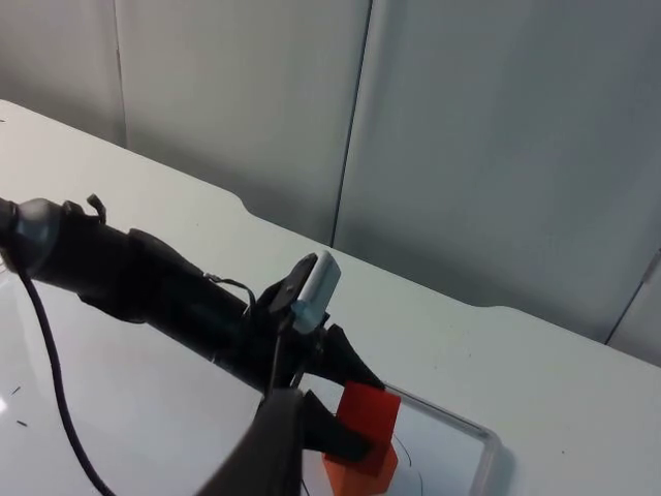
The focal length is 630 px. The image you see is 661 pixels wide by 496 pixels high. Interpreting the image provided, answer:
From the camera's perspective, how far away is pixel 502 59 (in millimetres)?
686

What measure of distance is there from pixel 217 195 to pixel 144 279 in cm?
47.5

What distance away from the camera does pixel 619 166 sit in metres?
0.692

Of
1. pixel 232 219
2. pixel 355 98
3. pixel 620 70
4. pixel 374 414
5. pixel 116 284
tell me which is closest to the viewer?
pixel 116 284

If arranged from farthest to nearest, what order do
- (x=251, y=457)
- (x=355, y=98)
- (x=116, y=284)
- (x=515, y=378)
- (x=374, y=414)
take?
(x=355, y=98) → (x=515, y=378) → (x=374, y=414) → (x=116, y=284) → (x=251, y=457)

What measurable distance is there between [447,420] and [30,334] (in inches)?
17.49

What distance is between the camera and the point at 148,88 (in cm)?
96.7

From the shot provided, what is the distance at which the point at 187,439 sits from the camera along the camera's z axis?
59.2 cm

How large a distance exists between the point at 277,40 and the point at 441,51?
221 millimetres

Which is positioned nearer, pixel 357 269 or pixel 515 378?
pixel 515 378

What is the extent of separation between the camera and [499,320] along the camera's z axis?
795 millimetres

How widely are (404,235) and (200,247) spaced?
279mm

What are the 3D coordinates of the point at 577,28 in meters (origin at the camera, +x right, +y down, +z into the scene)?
(0.248, -0.238, 0.636)

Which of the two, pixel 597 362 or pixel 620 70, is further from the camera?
pixel 597 362

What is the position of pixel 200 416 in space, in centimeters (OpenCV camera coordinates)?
(-12.5, 14.7, 61.3)

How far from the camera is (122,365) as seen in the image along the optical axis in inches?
25.57

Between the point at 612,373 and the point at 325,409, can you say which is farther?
the point at 612,373

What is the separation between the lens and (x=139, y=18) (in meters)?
0.899

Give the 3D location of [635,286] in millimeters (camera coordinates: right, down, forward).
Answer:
(367, 25, 762)

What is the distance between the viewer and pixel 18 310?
2.262 feet

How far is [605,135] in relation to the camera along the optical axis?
680 mm

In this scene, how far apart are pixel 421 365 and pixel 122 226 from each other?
428 mm

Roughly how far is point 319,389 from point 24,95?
0.815m
